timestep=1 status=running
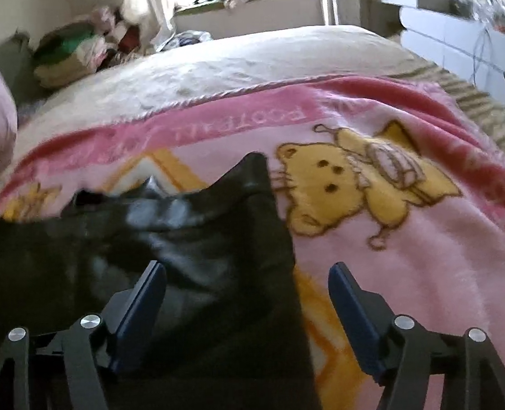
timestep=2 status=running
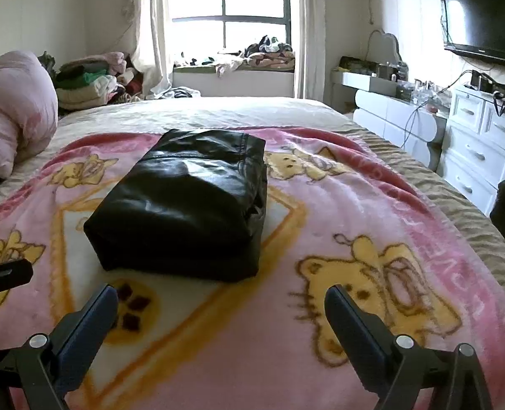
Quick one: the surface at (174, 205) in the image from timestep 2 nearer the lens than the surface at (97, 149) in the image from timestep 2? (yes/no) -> Yes
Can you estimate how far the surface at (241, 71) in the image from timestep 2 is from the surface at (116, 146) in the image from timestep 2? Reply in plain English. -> 2375 millimeters
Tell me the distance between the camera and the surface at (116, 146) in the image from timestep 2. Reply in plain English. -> Maybe 736 millimeters.
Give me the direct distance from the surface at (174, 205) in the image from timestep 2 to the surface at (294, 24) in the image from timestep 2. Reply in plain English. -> Just about 3237 millimeters.
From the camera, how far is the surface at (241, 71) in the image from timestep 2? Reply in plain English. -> 2671 millimeters, roughly.
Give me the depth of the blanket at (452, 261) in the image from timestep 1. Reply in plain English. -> The camera is 190 millimeters from the blanket at (452, 261) in the image from timestep 1.
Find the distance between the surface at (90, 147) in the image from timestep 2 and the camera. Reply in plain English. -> Around 712 millimeters.
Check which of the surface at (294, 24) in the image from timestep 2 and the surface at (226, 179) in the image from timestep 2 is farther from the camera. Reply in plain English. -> The surface at (294, 24) in the image from timestep 2 is more distant.
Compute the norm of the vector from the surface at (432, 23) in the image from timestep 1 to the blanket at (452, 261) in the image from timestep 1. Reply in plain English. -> It comes to 1818 millimeters.
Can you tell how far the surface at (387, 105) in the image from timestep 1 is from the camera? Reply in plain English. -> The surface at (387, 105) in the image from timestep 1 sits about 373 millimeters away.
